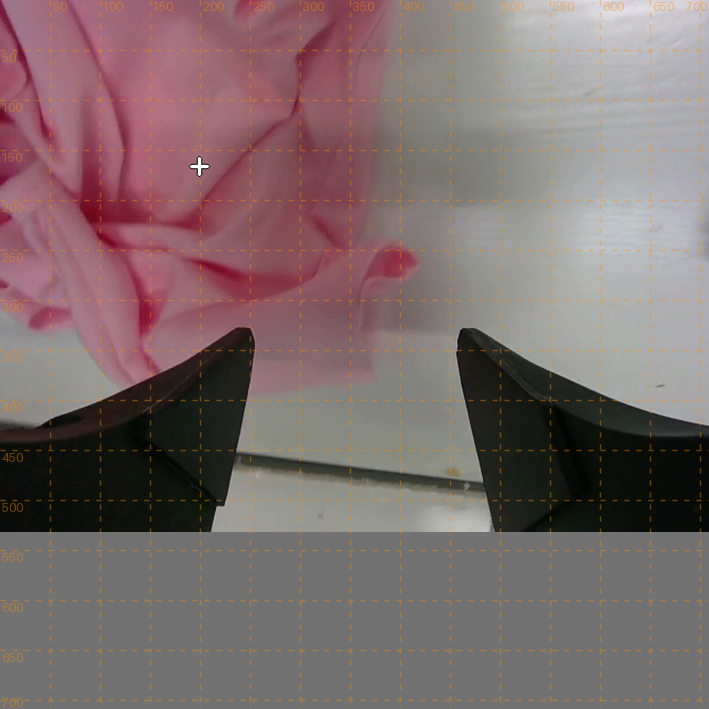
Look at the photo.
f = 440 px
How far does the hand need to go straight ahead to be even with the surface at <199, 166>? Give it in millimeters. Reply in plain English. 88 mm.
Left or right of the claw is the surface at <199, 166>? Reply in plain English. I'm going with left.
